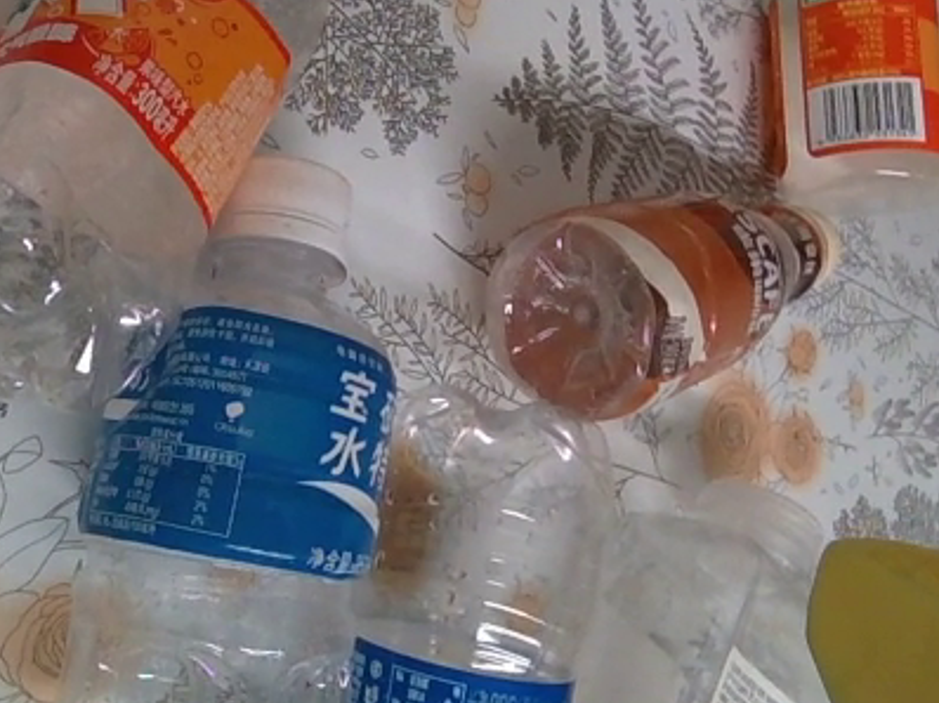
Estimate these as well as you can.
Distance (the orange-label bottle at pixel (128,10), the label at pixel (248,454)):
86 mm
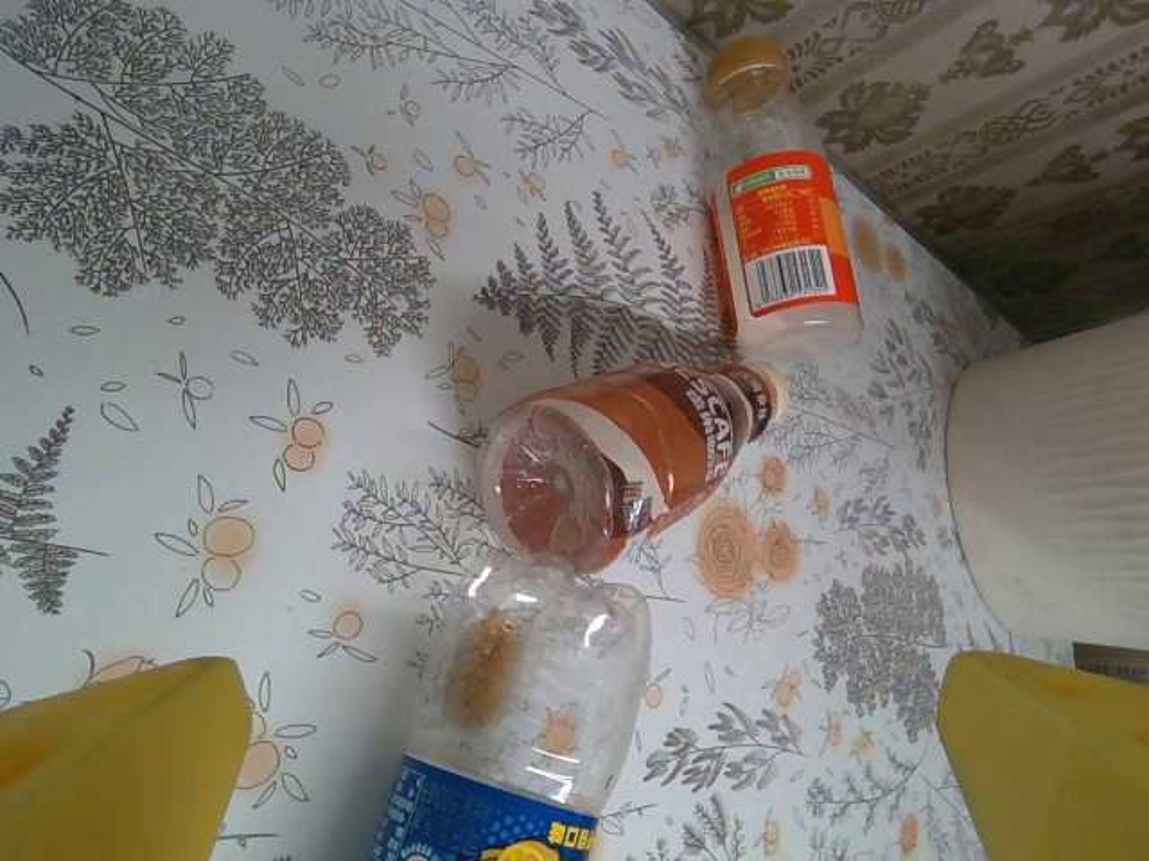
Distance (the label at pixel (783,201), the brown-labelled bottle at pixel (596,461)):
185 mm
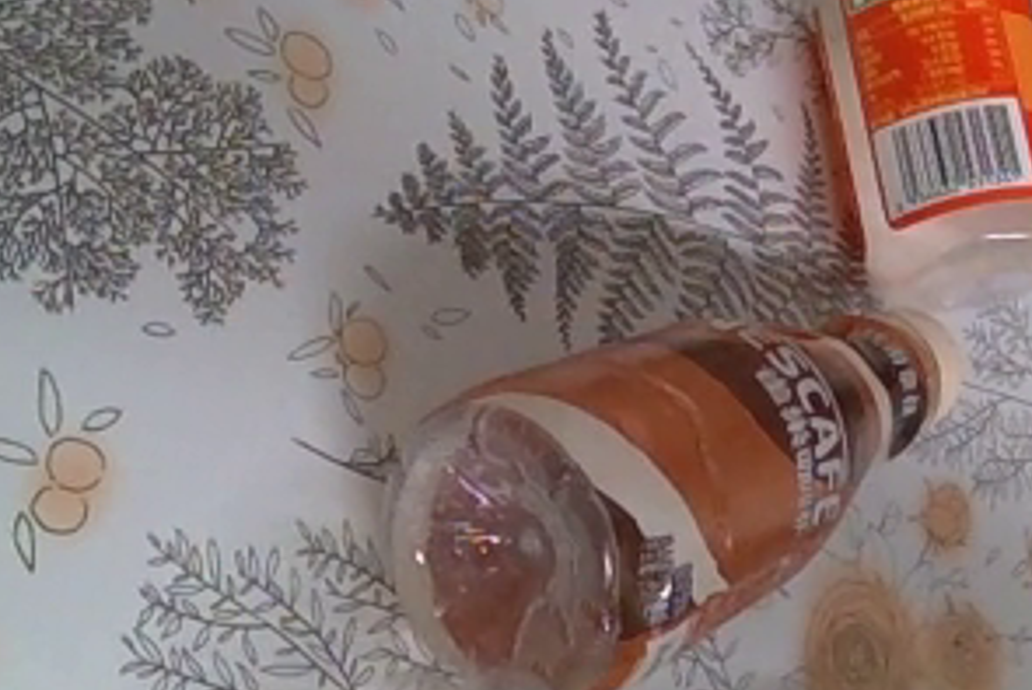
Distance (the label at pixel (942,33), the brown bottle at pixel (610,499)):
181 mm
